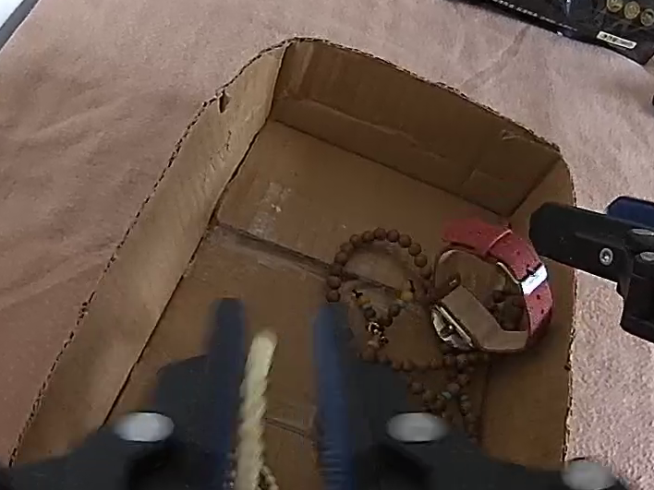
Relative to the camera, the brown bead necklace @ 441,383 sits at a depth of 9.5 inches.
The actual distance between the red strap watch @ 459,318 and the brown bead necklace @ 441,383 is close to 1.2 inches.
